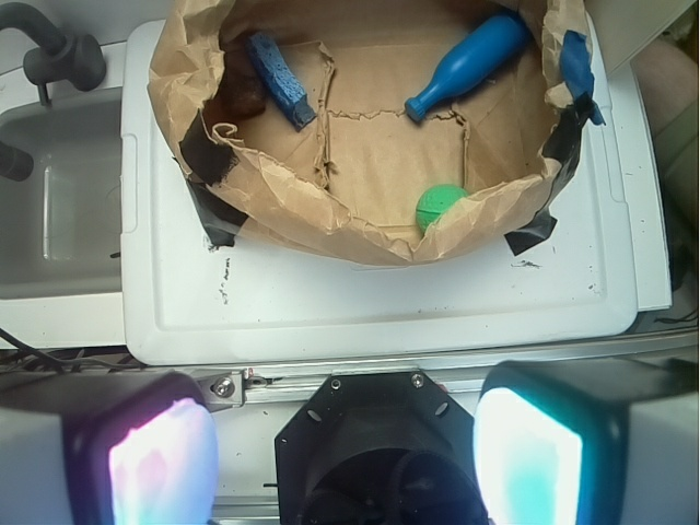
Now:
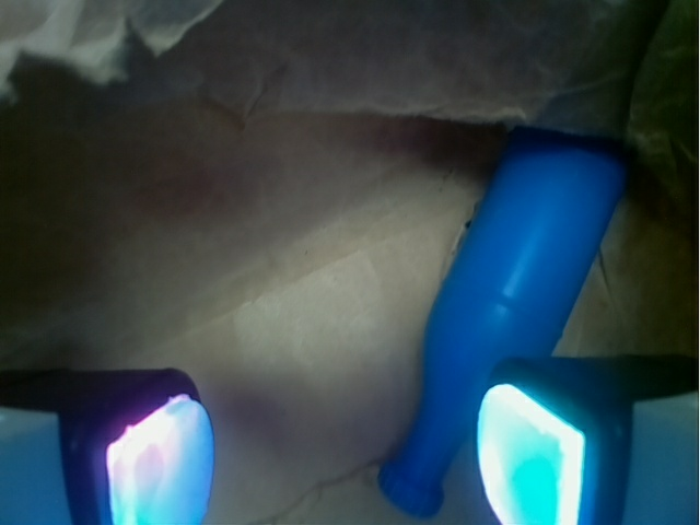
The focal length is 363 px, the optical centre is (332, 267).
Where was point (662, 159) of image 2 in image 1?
[533, 24]
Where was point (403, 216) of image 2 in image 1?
[448, 37]
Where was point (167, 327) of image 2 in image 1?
[347, 41]
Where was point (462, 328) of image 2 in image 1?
[452, 59]
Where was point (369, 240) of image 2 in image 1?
[432, 40]
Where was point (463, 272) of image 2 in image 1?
[459, 46]
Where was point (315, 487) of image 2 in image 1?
[379, 109]
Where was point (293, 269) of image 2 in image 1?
[400, 39]
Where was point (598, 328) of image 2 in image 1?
[506, 104]
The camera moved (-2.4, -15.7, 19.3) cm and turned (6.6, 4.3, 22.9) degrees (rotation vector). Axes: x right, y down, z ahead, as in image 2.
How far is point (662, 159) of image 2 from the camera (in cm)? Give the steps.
Same point in image 1: (533, 24)
Lens distortion: too large to triangulate
Depth by eye ≈ 7.5 cm
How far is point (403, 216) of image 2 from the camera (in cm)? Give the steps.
Same point in image 1: (448, 37)
Lens distortion: too large to triangulate
Depth by eye ≈ 12.0 cm
